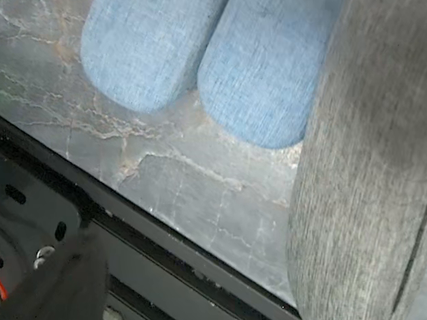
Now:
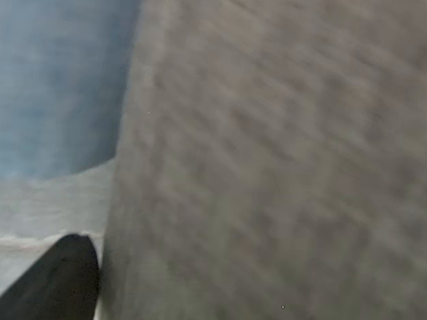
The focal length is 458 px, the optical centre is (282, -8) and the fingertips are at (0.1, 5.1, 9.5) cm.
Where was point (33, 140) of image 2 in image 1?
[266, 126]
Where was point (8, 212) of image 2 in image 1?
[213, 159]
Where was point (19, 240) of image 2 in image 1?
[214, 174]
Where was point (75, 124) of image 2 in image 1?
[282, 124]
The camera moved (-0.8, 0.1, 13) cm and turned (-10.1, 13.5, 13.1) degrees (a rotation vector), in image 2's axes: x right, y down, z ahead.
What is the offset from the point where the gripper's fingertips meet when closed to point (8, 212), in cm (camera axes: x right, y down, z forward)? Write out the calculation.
Match in image 1: (213, 159)
Lens distortion: small
Corrected for the turn = (213, 159) rotated by (10.1, -13.5, -13.1) degrees = (136, 102)
Shift in x = 136 - 8 = 128 px
Pixels from centre = 136 - 282 = -146 px
Depth = (focal length * move right - pixels from centre * move ahead) / shift = (458 * (-0.8) - (-146) * 13) / 128 = (-366.4 - (-1898)) / 128 = 1531.6 / 128 = 12.0 cm
Right of the camera ~ -7.2 cm
Down from the camera ~ 5.4 cm
From the fingertips = (right, down, depth) - fingertips = (-7.2, 5.4, 12.0) - (0.1, 5.1, 9.5) = (-7.3, 0.3, 2.5) cm
Is that point where the fingertips would close? no
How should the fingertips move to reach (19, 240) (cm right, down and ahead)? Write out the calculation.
Match in image 1: (214, 174)
Lens distortion: small
Corrected for the turn = (214, 174) rotated by (10.1, -13.5, -13.1) degrees = (141, 116)
Shift in y = 116 - 240 = -124 px
Pixels from centre = 116 - (-8) = 124 px
Depth = (focal length * move down - pixels from centre * move ahead) / shift = (458 * 0.1 - 124 * 13) / (-124) = (45.8 - 1612) / (-124) = -1566.2 / (-124) = 12.6 cm
Right of the camera ~ -7.2 cm
Down from the camera ~ 6.4 cm
From the fingertips = (right, down, depth) - fingertips = (-7.2, 6.4, 12.6) - (0.1, 5.1, 9.5) = (-7.3, 1.3, 3.1) cm
Is that point where the fingertips would close? no
